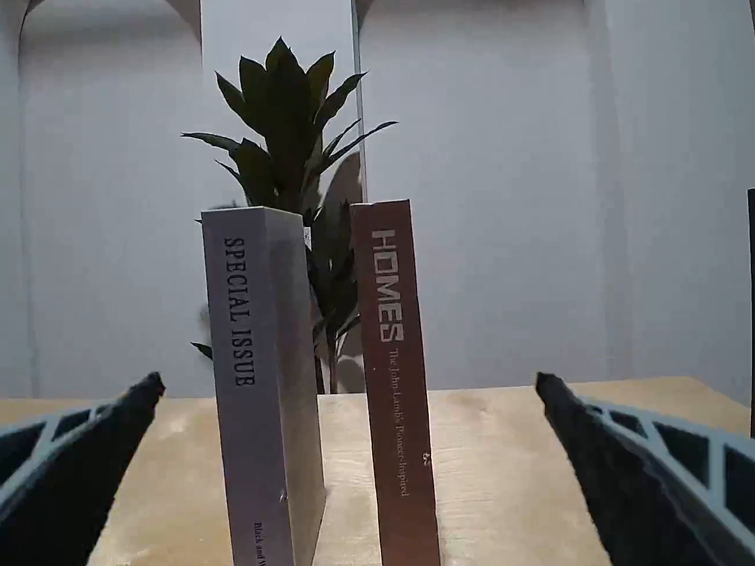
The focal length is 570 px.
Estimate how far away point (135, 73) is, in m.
1.996
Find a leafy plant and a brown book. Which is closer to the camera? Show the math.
Leafy plant: at (286, 102), depth ≈ 146.3 cm
Brown book: at (379, 223), depth ≈ 37.6 cm
Comparison: 37.6 < 146.3
Closer: brown book
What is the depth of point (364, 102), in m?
1.952
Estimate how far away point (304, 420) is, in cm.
44.4
